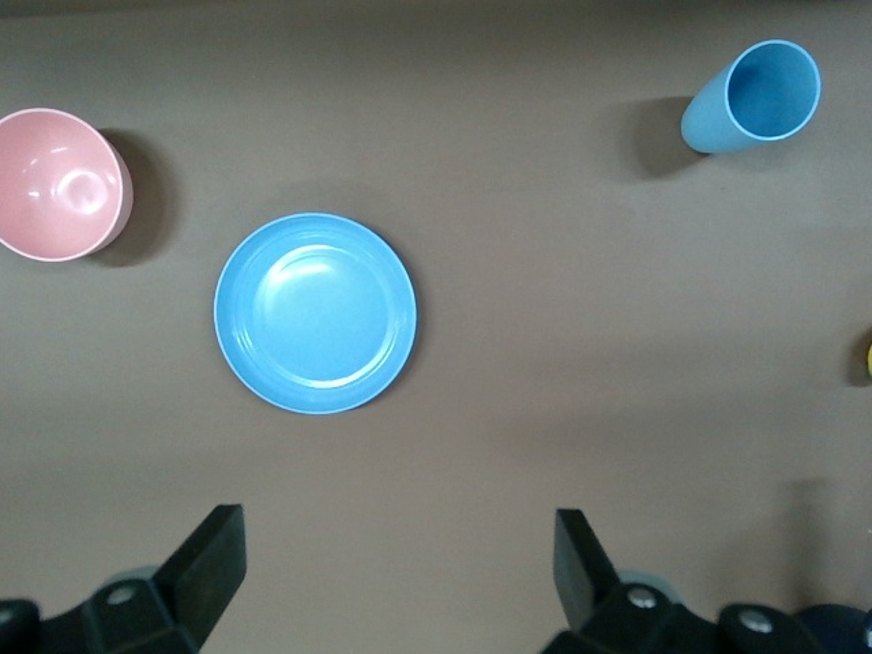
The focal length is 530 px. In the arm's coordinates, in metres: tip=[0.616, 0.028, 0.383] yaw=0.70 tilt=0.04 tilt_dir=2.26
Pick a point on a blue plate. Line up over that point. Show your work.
Blue plate: pixel (316, 314)
Where the gripper would land: (425, 357)
Offset right in the image ≈ -0.110 m
Offset up in the image ≈ 0.047 m
Image right, in the arm's axes = (cos(yaw), sin(yaw)) = (cos(0.70), sin(0.70)) = (0.765, 0.644)
Image up, in the arm's axes = (-sin(yaw), cos(yaw)) = (-0.644, 0.765)
Move = offset right · image right + offset up · image up = -0.110 · (0.765, 0.644) + 0.047 · (-0.644, 0.765) = (-0.114, -0.035) m
New position = tip + move = (0.616, 0.028) + (-0.114, -0.035) = (0.502, -0.007) m
Distance to move = √((-0.114)² + (-0.035)²) = 0.119 m
Lined up to begin with (within 0.02 m)? 0.119 ≥ 0.02, so no
